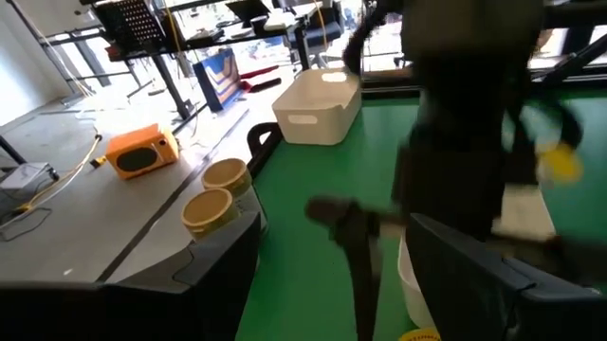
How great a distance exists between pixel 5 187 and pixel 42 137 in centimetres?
123.7

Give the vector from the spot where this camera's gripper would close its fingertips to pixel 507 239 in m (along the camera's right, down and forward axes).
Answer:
(0.111, 0.020, 0.073)

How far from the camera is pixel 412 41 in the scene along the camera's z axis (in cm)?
15.4

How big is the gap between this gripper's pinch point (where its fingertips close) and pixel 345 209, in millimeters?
100

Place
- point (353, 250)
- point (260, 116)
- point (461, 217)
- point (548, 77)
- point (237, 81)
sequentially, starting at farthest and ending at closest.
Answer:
point (237, 81), point (260, 116), point (548, 77), point (353, 250), point (461, 217)

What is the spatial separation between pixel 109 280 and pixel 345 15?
2.84 m

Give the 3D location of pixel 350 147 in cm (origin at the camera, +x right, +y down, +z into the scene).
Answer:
(8.1, -4.9, 56.4)

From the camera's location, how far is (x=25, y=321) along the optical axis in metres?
0.04

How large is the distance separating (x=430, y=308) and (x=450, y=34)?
123mm

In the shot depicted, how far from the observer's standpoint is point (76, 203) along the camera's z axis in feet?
7.51

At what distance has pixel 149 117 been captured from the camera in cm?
327.5

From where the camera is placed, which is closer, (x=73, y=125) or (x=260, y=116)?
(x=260, y=116)

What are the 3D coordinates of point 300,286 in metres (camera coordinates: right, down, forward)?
(-0.007, 0.133, 0.361)

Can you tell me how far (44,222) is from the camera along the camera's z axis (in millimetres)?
2185

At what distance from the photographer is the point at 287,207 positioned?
0.47 meters

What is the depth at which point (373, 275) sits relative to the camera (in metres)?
0.20

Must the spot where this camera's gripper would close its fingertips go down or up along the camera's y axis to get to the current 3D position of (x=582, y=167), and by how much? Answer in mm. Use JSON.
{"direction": "up", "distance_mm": 28}

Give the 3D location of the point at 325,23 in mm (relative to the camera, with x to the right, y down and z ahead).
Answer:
(178, -1375, 2790)

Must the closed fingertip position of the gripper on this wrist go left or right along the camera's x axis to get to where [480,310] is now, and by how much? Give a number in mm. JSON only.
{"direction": "right", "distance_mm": 29}

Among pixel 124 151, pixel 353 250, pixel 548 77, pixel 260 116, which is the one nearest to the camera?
pixel 353 250

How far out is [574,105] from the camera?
521mm

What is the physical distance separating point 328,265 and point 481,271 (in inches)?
12.66

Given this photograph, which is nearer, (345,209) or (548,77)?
(345,209)

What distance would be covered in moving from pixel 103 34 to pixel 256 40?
1260 millimetres

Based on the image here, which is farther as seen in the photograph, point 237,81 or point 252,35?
point 237,81

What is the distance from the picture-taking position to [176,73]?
3.26 metres

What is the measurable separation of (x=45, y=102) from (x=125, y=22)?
278.5 cm
